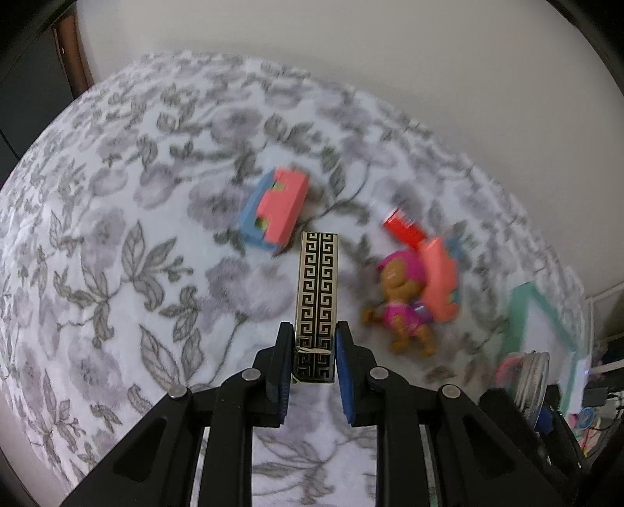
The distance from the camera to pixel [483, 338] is 19 centimeters.
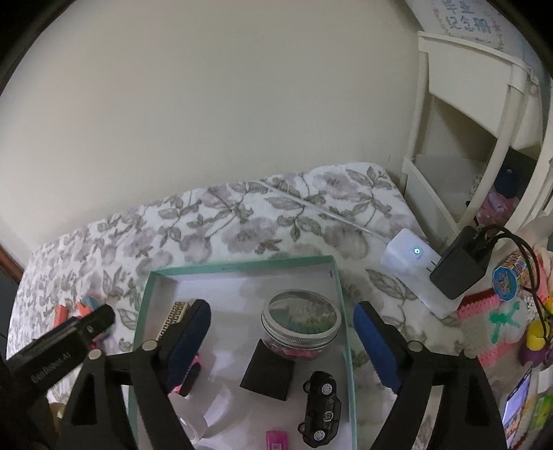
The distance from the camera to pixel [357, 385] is 17 centimeters.
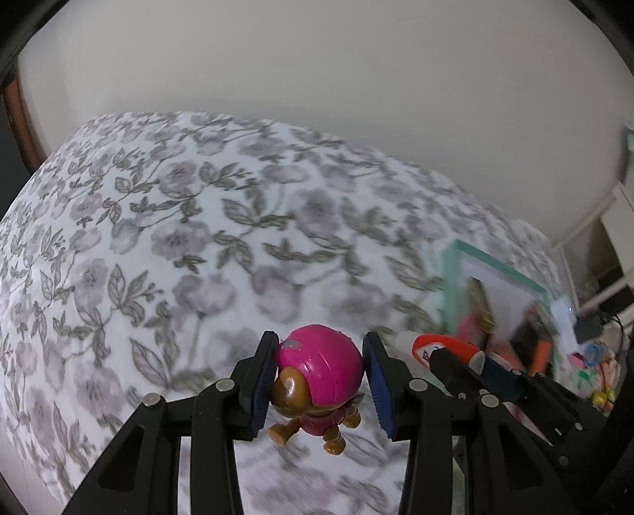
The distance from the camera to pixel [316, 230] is 29 centimeters.
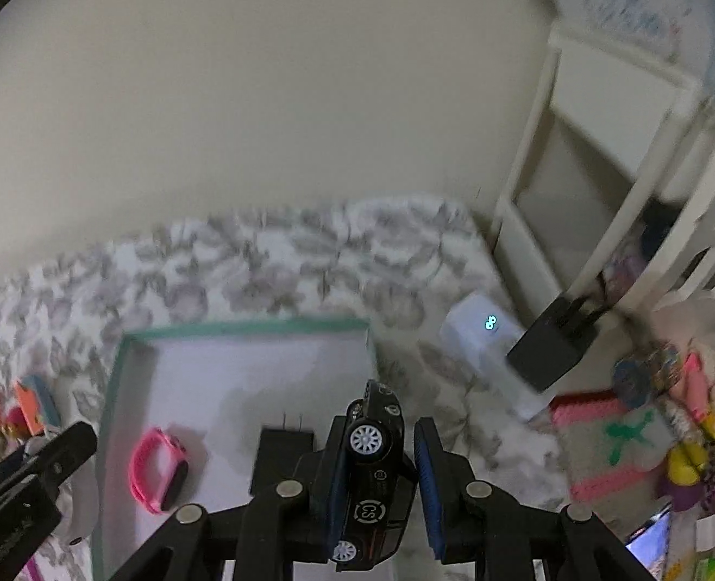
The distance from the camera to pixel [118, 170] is 34 centimeters.
